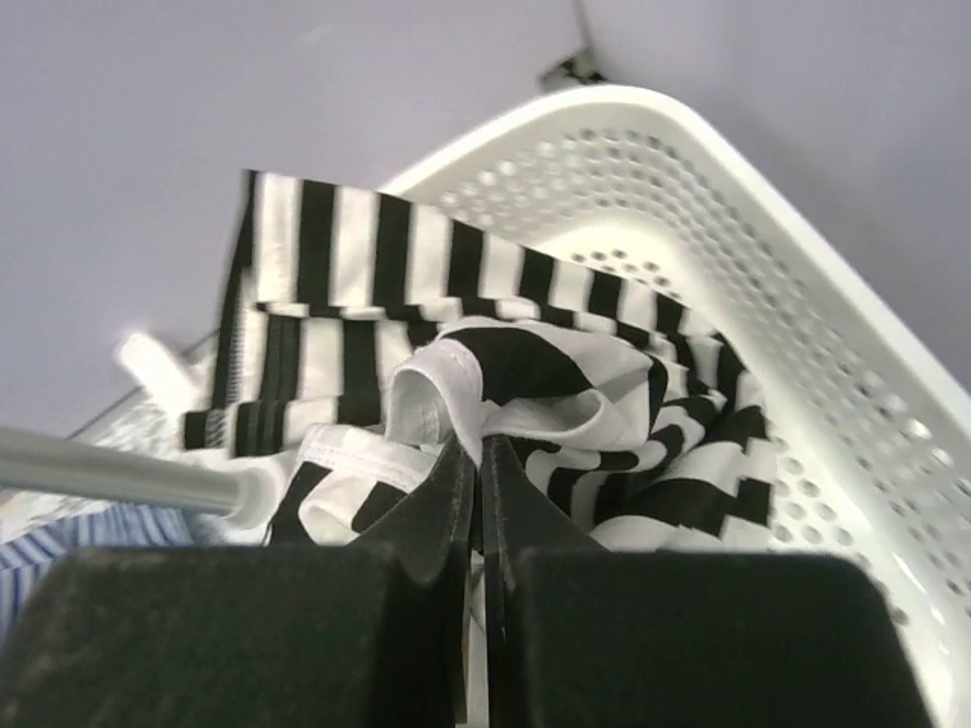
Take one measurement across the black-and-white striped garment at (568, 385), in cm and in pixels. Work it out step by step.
Real span ≈ 26.5 cm
Endpoints: (224, 307), (764, 430)
Apparent span = √((764 - 224)² + (430 - 307)²) = 554 px
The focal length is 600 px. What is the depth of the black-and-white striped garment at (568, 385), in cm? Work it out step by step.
Distance from the camera = focal length · real span / apparent span = 600 · 26.5 / 554 = 28.7 cm
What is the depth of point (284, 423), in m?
0.269
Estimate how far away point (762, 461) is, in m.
0.263
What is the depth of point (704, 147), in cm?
27.5
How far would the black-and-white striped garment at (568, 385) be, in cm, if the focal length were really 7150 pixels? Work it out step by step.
Distance from the camera = focal length · real span / apparent span = 7150 · 26.5 / 554 = 342.0 cm
